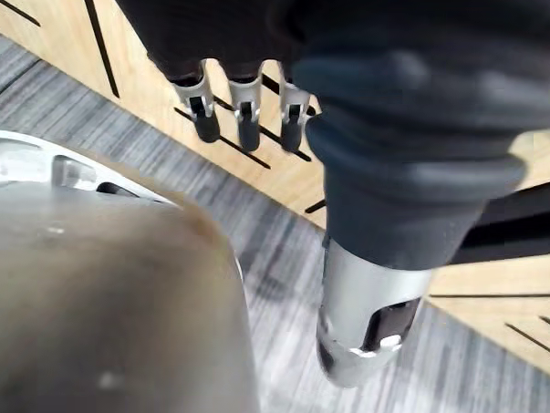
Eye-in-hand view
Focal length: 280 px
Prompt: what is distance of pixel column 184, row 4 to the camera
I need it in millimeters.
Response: It's 65 millimeters away.

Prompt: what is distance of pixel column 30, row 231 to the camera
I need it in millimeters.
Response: It's 119 millimeters away.

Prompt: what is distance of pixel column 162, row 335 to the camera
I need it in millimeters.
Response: It's 97 millimeters away.

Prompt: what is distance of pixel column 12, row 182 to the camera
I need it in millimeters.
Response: It's 176 millimeters away.

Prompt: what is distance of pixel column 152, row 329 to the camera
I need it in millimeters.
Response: It's 96 millimeters away.

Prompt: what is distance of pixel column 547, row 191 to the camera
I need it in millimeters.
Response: It's 216 millimeters away.

